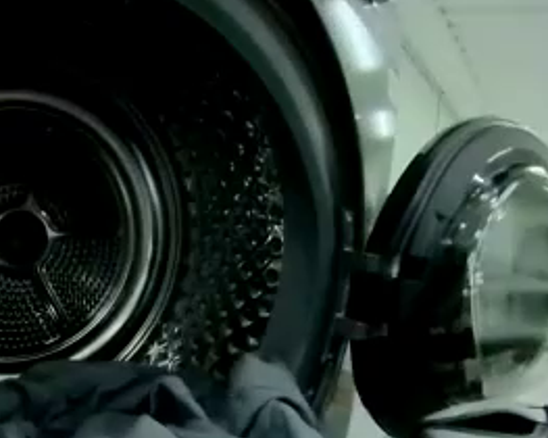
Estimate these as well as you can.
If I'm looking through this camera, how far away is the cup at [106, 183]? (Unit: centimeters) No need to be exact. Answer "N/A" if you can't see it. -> N/A
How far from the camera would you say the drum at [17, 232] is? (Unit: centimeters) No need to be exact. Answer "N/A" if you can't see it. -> 46
